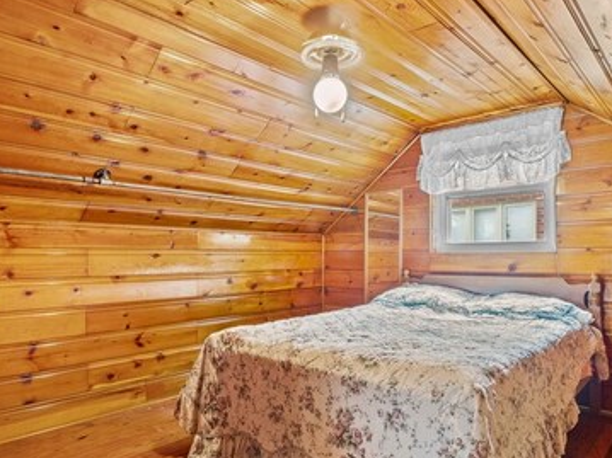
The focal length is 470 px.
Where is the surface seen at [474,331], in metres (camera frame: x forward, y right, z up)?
(2.53, 0.93, -0.57)

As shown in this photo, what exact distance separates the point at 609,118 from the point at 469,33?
1572 mm

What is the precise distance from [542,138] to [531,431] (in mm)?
2193

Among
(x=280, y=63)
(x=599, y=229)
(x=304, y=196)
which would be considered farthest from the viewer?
(x=304, y=196)

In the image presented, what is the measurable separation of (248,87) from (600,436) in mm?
2924

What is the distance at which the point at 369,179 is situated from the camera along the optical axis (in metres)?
4.32

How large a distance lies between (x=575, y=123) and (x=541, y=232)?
79cm

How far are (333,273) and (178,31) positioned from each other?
3018 mm

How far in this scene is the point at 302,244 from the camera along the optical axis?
461 centimetres

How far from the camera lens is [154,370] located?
11.3 feet

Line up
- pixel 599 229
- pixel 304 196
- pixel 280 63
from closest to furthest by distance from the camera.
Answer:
pixel 280 63 < pixel 599 229 < pixel 304 196

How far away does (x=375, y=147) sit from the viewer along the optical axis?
3.91 meters

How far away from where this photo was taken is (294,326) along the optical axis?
105 inches

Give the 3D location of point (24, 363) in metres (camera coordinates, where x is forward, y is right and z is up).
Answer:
(2.81, -1.70, -0.82)

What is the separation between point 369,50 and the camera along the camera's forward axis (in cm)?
236

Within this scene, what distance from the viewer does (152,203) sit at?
3.25m

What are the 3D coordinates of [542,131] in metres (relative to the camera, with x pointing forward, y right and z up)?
(3.33, 1.67, 0.68)

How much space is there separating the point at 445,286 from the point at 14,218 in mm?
3036

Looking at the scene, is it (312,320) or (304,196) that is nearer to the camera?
(312,320)

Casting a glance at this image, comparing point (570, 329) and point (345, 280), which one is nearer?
point (570, 329)

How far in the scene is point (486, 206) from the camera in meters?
3.71

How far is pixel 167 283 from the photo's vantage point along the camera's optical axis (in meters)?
3.53

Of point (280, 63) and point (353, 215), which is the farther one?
point (353, 215)
